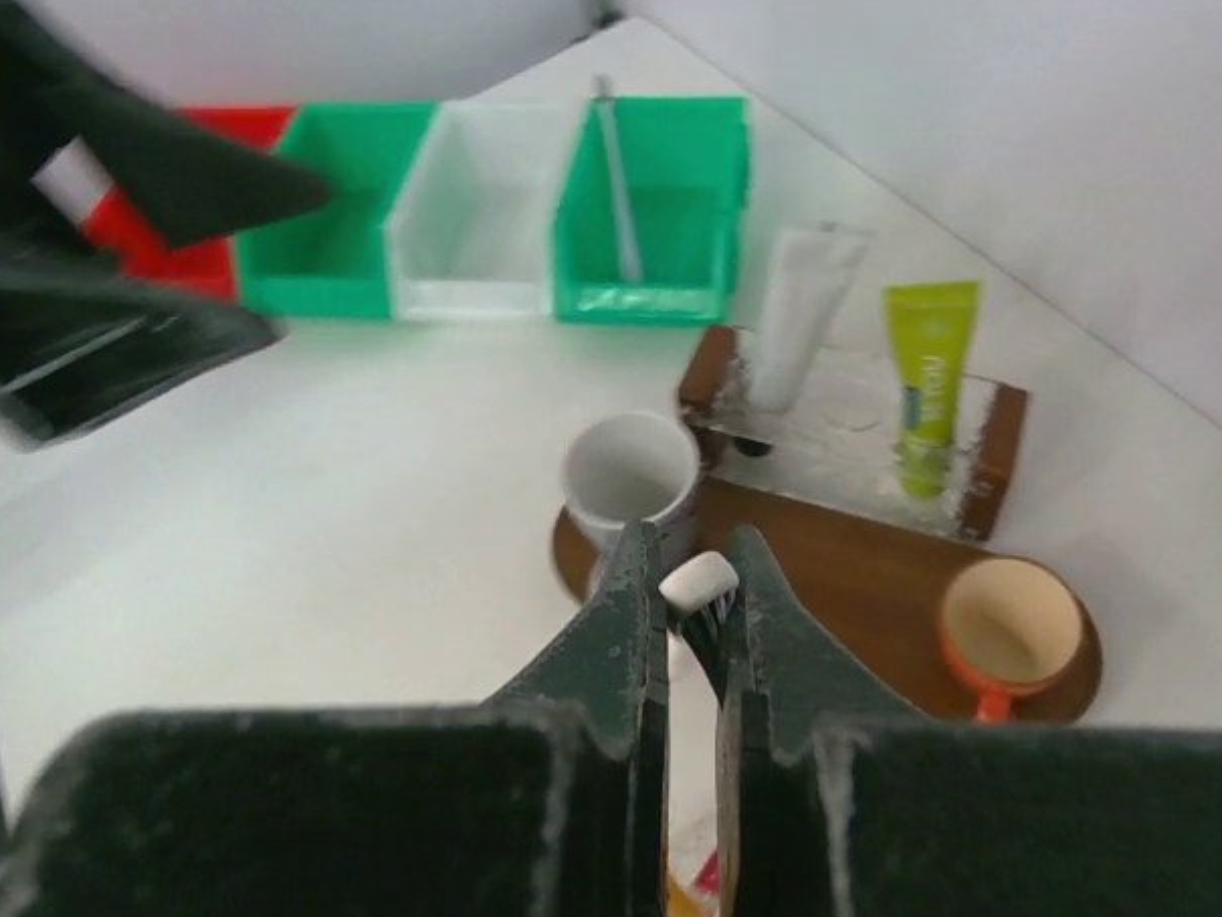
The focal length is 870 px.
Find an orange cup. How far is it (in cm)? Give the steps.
Position in the image: (1008, 621)
Edges: (947, 666), (1074, 595)
Span in the image = √((1074 - 947)² + (666 - 595)²) = 145 px
Physical span ≈ 6.9 cm
Distance = focal length · physical span / span in the image = 870 · 6.9 / 145 = 41.4 cm
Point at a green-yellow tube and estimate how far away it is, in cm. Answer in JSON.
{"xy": [932, 308], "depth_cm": 41.9}
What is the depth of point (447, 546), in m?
0.545
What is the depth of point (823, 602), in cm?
47.5
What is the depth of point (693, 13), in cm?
78.1
